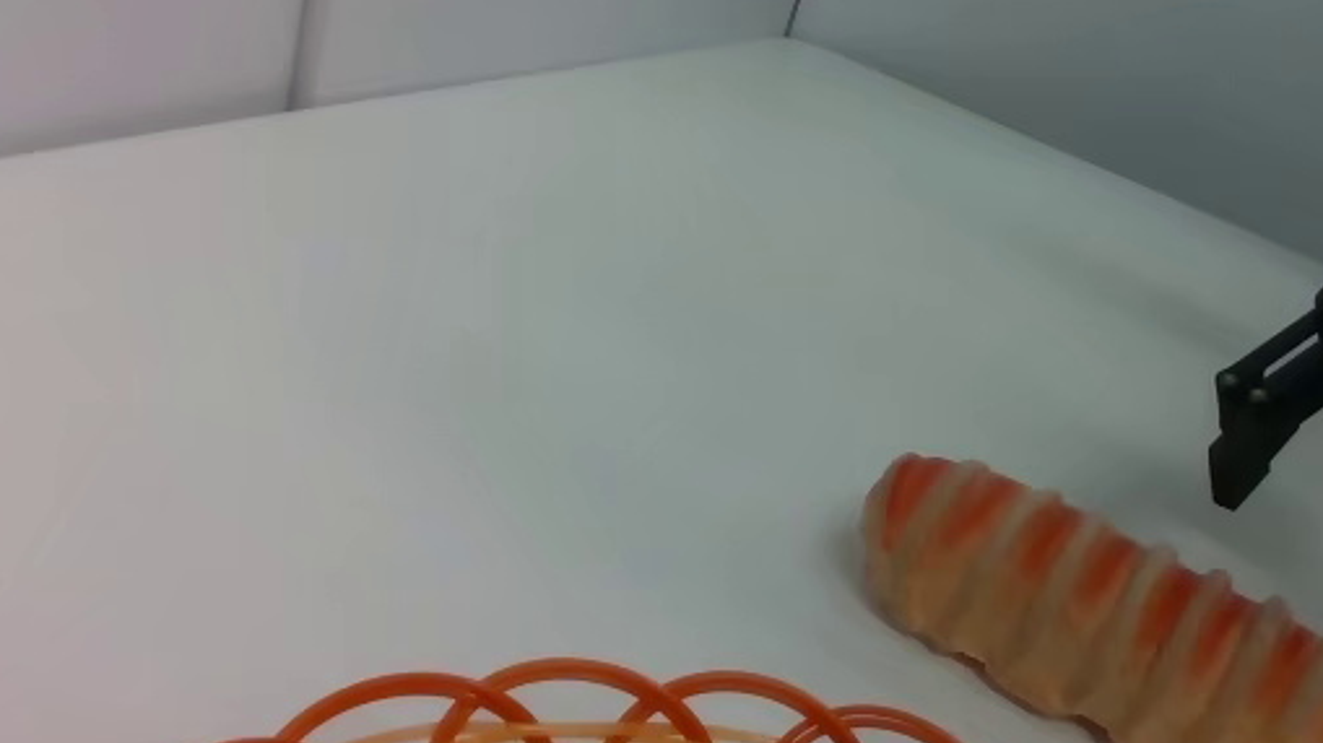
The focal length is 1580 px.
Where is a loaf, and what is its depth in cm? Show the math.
Position in the image: (1202, 679)
Edge pixels: (1090, 720), (1175, 559)
Apparent size = √((1175 − 1090)² + (720 − 559)²) = 182 px
True size ≈ 4.6 cm
Depth = focal length × true size / apparent size = 1580 × 4.6 / 182 = 39.9 cm
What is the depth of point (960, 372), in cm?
55.7
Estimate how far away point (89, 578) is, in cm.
33.2
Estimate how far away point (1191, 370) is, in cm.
62.5
